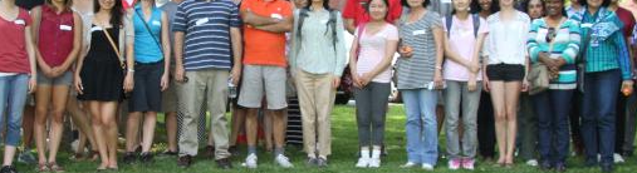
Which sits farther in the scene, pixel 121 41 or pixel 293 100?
pixel 293 100

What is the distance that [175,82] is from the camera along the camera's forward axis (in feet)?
27.3

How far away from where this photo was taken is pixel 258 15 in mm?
8177

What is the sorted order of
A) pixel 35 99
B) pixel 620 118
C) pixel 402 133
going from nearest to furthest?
pixel 35 99 → pixel 620 118 → pixel 402 133

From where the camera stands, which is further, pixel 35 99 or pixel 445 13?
pixel 445 13

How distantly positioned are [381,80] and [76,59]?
8.31ft

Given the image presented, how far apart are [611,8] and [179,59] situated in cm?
396

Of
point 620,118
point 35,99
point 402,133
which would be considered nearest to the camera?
point 35,99

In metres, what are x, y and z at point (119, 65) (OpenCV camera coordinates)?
(-1.61, -0.17, 7.91)

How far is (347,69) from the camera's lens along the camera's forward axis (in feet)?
34.9

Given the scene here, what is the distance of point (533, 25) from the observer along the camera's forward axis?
829 centimetres

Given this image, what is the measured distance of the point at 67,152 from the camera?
9208 mm

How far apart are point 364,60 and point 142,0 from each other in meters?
1.96

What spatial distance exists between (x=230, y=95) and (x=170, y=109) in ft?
2.99

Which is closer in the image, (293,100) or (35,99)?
(35,99)

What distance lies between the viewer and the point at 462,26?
8473mm

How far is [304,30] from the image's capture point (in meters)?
8.35

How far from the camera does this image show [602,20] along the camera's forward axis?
26.8 ft

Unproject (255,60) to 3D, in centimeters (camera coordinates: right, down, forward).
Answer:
(-53, -22, 823)

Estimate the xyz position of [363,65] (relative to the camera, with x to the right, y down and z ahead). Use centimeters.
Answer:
(38, -18, 834)

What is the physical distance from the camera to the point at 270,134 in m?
9.50

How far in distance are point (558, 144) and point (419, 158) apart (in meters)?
1.16

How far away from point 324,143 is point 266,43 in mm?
996
